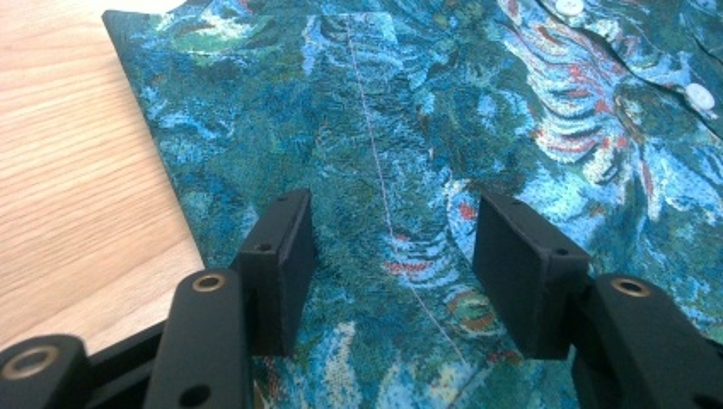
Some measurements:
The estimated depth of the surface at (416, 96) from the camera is 13 cm.
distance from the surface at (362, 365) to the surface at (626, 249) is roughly 9 cm
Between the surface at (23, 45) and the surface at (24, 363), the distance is 14 cm.
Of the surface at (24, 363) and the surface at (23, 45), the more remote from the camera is the surface at (23, 45).
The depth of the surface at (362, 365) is 8 cm.
